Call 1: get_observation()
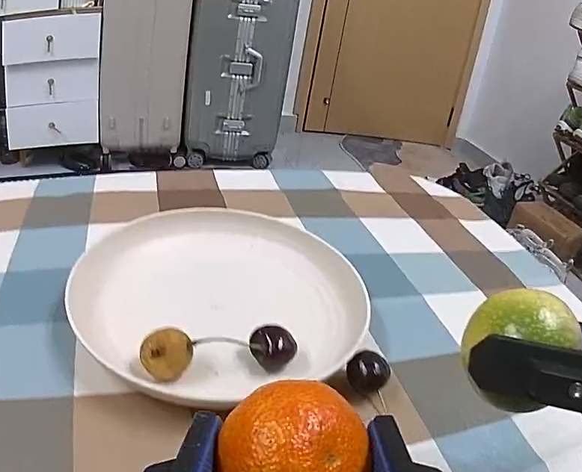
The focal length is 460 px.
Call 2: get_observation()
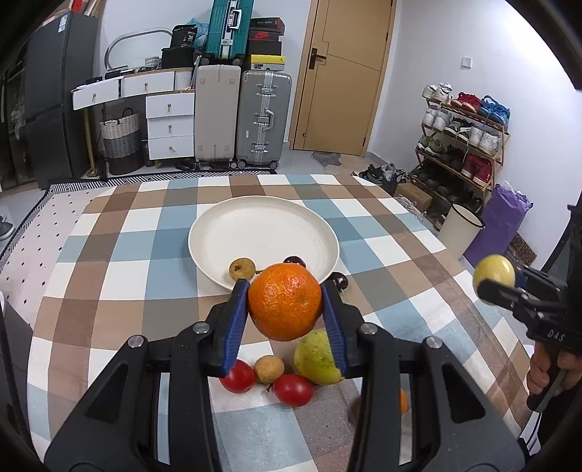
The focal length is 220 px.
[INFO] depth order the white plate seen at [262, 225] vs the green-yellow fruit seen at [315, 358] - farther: white plate
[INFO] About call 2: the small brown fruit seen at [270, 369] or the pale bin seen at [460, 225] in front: small brown fruit
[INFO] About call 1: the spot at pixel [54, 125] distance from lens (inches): 71
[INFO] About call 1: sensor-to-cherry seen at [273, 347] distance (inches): 11
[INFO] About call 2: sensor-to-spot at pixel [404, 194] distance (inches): 65
